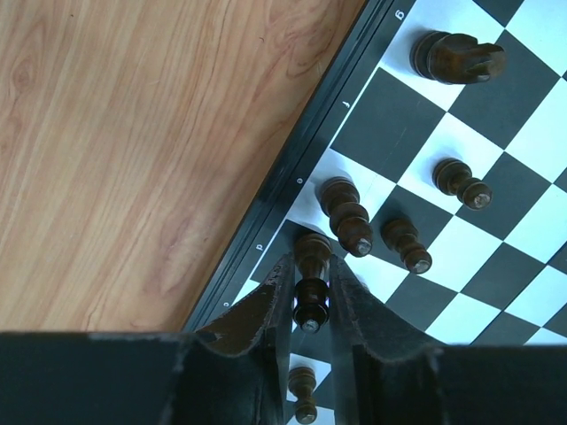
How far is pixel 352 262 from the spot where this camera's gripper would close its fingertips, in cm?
3.8

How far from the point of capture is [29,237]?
0.591 feet

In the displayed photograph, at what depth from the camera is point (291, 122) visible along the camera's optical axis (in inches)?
6.58

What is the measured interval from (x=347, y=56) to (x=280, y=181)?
0.054 meters

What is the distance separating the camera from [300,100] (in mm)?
163

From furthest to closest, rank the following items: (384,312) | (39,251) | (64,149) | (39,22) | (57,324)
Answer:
(57,324) > (39,251) > (64,149) > (39,22) > (384,312)

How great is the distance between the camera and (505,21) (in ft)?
0.445

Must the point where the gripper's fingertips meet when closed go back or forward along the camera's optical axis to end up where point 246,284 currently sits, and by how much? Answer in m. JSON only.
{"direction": "forward", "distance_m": 0.032}

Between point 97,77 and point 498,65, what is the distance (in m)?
0.140

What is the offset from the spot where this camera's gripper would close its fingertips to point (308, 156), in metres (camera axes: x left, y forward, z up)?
(0.001, 0.004, 0.041)

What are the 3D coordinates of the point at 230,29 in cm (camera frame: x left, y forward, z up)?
(2.0, 14.8, 6.9)

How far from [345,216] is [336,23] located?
7.7 centimetres

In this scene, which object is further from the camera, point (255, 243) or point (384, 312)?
point (255, 243)

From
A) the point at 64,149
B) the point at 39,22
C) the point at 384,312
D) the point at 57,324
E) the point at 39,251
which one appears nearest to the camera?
the point at 384,312

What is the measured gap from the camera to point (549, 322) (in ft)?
0.718

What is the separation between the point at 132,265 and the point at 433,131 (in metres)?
0.153

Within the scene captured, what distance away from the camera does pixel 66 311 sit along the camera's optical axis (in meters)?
0.201

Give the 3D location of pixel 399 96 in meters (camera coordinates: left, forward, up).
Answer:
(-0.045, 0.145, 0.045)

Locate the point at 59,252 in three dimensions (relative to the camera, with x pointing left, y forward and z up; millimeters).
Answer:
(103, 185, -19)

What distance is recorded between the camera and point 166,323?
213mm

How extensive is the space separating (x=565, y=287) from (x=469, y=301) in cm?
6.1

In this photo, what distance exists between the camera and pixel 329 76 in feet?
0.455

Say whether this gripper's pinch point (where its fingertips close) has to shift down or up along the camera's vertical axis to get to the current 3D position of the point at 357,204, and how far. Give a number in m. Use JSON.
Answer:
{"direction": "up", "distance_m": 0.022}

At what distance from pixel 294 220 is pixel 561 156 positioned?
12.6 cm

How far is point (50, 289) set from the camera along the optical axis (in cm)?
19.4

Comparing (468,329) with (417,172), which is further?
(468,329)
